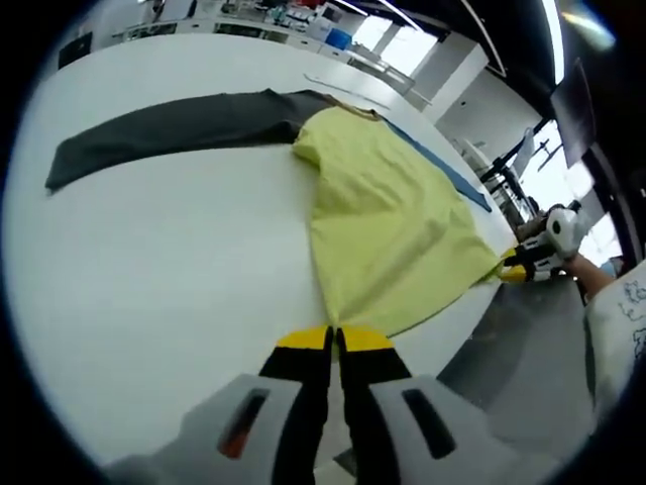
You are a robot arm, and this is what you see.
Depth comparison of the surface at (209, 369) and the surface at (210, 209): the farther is the surface at (210, 209).
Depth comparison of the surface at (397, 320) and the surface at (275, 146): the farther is the surface at (275, 146).
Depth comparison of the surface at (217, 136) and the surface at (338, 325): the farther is the surface at (217, 136).
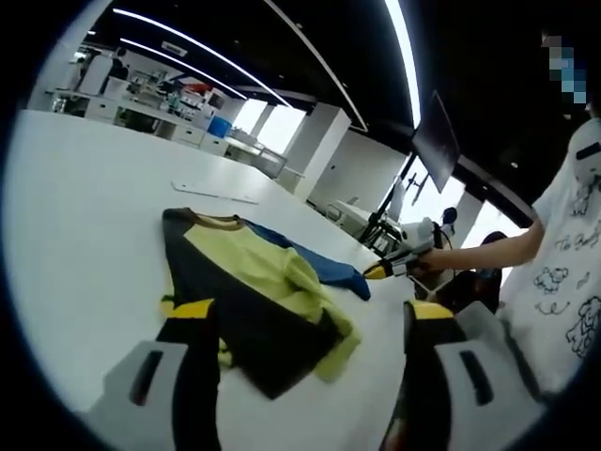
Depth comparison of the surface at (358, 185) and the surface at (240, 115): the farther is the surface at (240, 115).
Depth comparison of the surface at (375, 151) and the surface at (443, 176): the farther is the surface at (375, 151).
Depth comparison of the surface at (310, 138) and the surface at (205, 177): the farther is the surface at (310, 138).
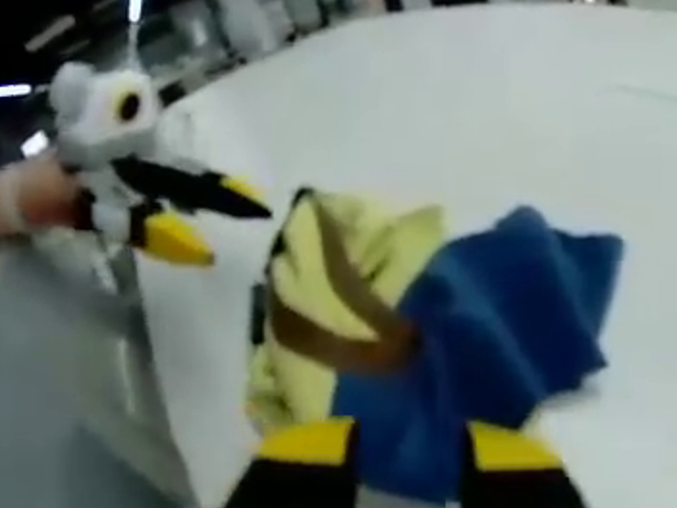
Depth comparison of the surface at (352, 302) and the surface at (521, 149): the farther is the surface at (521, 149).
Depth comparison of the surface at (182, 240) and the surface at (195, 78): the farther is the surface at (195, 78).
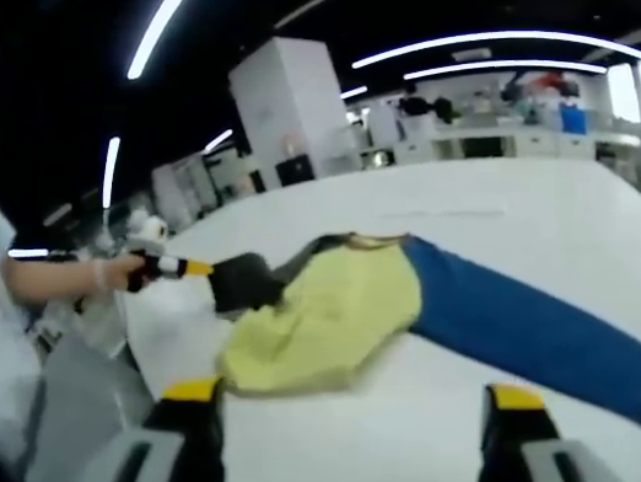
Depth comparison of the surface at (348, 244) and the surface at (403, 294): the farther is the surface at (348, 244).
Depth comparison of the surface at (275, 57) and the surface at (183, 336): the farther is the surface at (275, 57).
